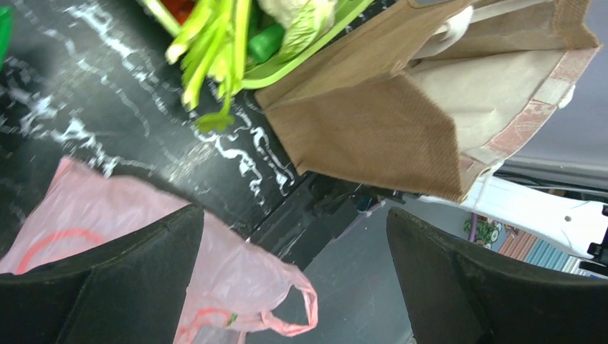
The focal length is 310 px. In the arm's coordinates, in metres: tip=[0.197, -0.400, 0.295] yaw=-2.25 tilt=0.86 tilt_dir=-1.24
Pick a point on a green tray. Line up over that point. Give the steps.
Green tray: at (264, 74)
Going straight down, the gripper lands at: (176, 154)
Error right in the picture ≈ 0.086 m
Error up in the picture ≈ 0.093 m
Picture right, in the arm's axes = (cos(yaw), sin(yaw)) = (cos(-2.25), sin(-2.25)) = (-0.628, -0.778)
Picture up, in the arm's axes = (-sin(yaw), cos(yaw)) = (0.778, -0.628)
Move = error right · picture right + error up · picture up = 0.086 · (-0.628, -0.778) + 0.093 · (0.778, -0.628) = (0.018, -0.125) m
Target = tip + move = (0.197, -0.400) + (0.018, -0.125) = (0.215, -0.525) m
Length of the move = √(0.018² + (-0.125)²) = 0.126 m
Already lined up (within 0.02 m)? 0.126 ≥ 0.02, so no
